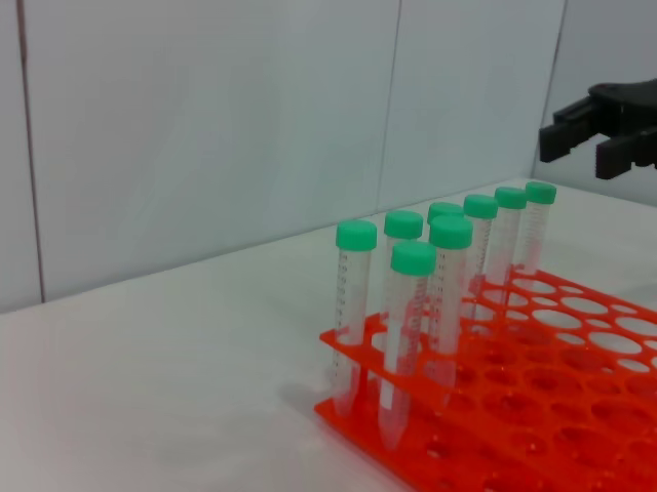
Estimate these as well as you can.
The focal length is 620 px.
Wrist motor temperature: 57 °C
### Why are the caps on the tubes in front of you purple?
The caps aren't purple; they are green.

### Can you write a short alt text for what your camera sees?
Clear plastic tubes with screw caps stand in a perforated rack on a white surface.

### Given 16 cm, is the tubes at 416,309 nearer the camera than that?
No.

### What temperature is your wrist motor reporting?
My wrist motor is reporting 57 °C.

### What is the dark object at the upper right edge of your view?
Black gripper fingers

